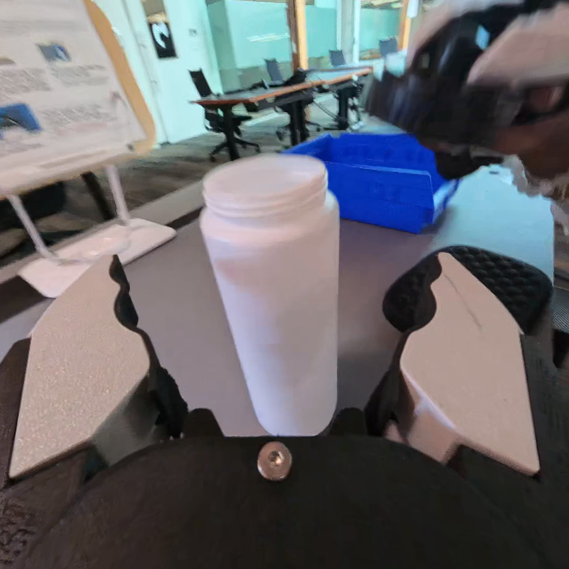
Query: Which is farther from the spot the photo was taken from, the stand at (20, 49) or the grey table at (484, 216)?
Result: I think the grey table.
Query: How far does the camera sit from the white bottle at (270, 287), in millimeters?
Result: Approximately 141 mm.
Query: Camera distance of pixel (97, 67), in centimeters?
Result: The camera is 41.3 cm from pixel (97, 67).
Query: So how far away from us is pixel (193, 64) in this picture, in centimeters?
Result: 461.8 cm, roughly.
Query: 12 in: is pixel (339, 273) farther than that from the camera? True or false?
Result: true
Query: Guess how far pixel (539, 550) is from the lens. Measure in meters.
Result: The camera is 0.047 m from pixel (539, 550).
